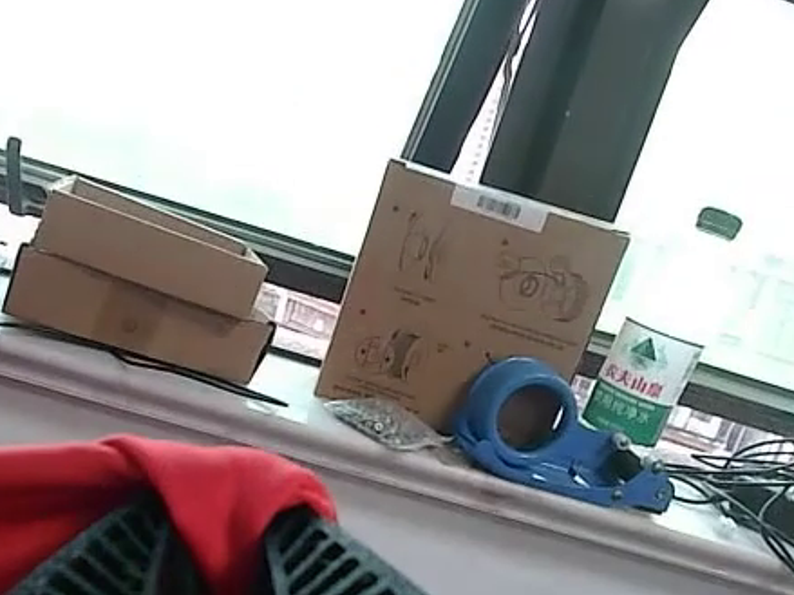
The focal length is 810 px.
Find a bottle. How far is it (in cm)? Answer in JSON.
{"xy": [653, 358], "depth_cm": 66.3}
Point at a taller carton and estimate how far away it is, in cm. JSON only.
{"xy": [482, 295], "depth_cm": 65.7}
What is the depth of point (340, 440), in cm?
59.6
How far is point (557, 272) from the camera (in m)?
0.650
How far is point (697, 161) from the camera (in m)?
0.926
